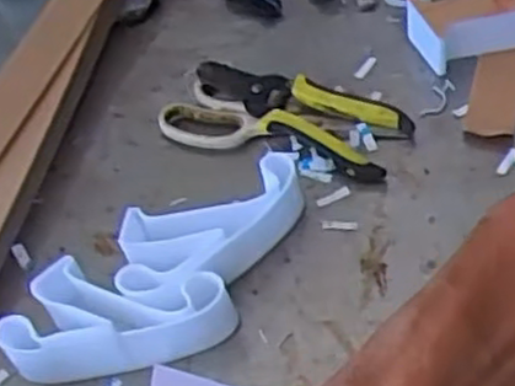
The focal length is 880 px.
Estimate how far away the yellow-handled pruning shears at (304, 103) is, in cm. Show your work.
Edge pixels: (198, 81), (411, 119)
Physical span across the line of sight ≈ 16.7 cm
Apparent span = √((411 - 198)² + (119 - 81)²) = 216 px
Depth = focal length × physical span / apparent span = 880 × 16.7 / 216 = 68.0 cm
